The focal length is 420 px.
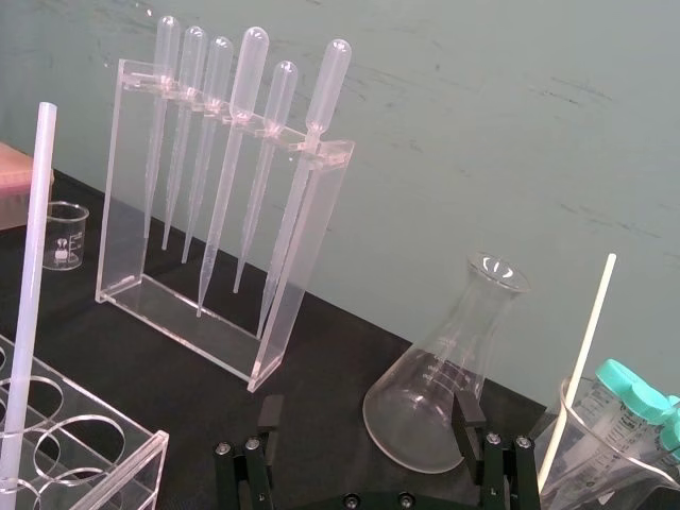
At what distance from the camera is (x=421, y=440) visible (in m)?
0.29

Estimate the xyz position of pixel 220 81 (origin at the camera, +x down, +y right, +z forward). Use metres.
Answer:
(-0.112, -0.077, 0.258)

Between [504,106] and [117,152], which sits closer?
[117,152]

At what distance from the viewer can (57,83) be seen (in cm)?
81.6

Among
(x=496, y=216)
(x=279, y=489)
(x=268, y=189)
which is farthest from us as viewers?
(x=268, y=189)

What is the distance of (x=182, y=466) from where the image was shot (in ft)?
0.80

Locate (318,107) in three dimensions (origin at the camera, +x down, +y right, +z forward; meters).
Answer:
(-0.090, -0.015, 0.245)

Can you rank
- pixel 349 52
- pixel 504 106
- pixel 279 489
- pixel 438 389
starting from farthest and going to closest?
pixel 504 106
pixel 438 389
pixel 279 489
pixel 349 52

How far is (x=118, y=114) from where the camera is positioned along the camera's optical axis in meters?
0.28

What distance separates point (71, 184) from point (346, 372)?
16.12 inches

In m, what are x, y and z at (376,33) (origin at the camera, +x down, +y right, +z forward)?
(-0.328, 0.047, 0.596)

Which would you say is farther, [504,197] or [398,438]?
[504,197]

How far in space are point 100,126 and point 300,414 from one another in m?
0.78

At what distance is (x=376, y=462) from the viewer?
0.953 ft

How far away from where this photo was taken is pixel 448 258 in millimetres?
667

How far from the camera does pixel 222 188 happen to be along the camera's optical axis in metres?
0.28

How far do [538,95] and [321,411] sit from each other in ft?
1.62

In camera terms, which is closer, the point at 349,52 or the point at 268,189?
the point at 349,52

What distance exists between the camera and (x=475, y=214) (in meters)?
0.63

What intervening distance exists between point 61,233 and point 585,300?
657 millimetres

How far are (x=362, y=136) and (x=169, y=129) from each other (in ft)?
1.22

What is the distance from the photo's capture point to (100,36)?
74.9 centimetres

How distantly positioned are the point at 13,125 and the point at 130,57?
372mm
